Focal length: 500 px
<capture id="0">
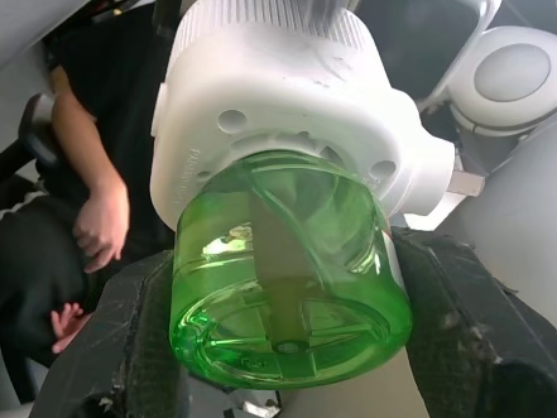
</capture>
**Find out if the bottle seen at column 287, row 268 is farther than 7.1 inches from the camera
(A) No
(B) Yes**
A

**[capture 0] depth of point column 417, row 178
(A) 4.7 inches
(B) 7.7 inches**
A

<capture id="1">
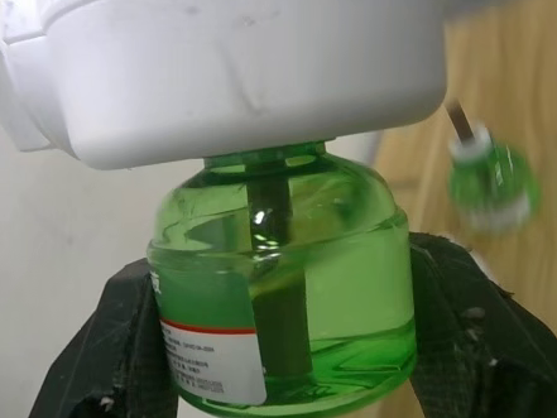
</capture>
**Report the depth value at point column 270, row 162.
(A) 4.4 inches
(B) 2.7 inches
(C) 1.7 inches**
B

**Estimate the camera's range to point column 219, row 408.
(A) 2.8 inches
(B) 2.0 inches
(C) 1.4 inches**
A

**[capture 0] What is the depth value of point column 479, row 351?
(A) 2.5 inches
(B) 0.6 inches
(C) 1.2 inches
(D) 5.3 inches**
A

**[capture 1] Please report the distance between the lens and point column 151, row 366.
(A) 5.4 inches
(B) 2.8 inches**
B

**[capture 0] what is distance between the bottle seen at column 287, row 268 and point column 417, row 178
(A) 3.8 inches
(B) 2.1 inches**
B

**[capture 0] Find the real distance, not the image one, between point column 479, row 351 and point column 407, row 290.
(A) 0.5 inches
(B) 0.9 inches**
B

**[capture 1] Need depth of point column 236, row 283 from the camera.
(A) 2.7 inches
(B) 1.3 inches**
A

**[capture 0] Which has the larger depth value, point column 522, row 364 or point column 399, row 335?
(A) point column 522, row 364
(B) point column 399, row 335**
B

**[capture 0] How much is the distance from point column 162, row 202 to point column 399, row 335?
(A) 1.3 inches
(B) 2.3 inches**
B

